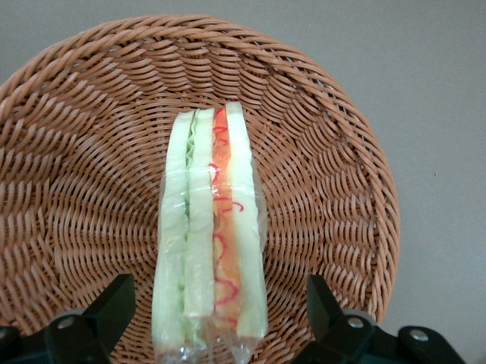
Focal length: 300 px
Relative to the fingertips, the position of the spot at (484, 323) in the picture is lower.
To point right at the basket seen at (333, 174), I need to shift 7.8 cm to the right and 5.1 cm up.
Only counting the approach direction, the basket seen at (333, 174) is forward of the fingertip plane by 6.4 cm.
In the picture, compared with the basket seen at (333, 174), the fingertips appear lower.
